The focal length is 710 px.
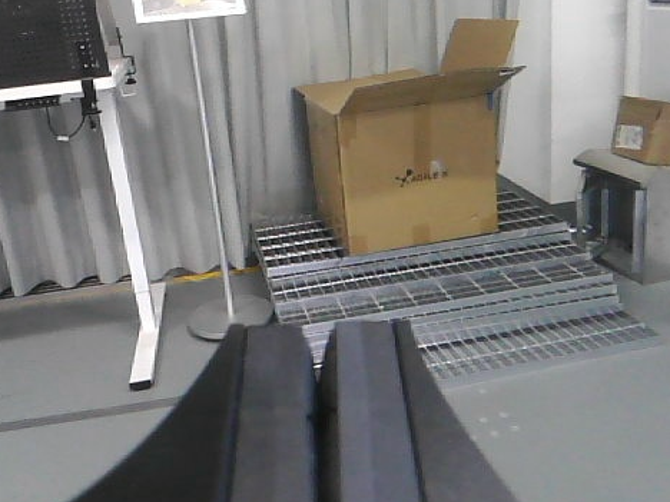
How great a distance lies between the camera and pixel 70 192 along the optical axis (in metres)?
2.437

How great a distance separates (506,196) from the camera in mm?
2555

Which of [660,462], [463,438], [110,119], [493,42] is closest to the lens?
[463,438]

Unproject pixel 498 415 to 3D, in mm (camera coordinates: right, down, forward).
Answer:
(388, 388, 1734)

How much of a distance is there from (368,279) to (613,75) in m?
1.266

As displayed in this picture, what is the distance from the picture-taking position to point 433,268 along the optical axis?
2.145m

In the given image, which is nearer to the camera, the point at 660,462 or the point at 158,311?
the point at 660,462

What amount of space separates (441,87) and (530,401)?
842mm

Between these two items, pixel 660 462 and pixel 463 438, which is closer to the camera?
pixel 463 438

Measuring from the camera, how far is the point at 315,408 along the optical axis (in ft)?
0.322

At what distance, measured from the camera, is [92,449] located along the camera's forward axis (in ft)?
5.636

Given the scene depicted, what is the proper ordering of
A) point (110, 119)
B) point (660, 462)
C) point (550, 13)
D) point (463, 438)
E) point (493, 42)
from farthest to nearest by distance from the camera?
point (550, 13), point (493, 42), point (110, 119), point (660, 462), point (463, 438)

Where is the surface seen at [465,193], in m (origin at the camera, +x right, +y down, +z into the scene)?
(0.397, -0.175, 2.148)

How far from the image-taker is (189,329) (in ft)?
7.279

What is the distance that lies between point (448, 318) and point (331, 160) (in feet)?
1.927

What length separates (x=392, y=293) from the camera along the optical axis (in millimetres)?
2046

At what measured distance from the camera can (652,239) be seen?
2.258 meters

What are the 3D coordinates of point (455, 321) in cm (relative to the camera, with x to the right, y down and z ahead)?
(33.4, 19.2, 198.8)

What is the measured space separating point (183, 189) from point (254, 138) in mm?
319

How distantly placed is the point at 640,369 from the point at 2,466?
1574mm

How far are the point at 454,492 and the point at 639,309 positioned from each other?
2.261 m

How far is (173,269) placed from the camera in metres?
2.623

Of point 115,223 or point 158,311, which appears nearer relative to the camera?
point 158,311
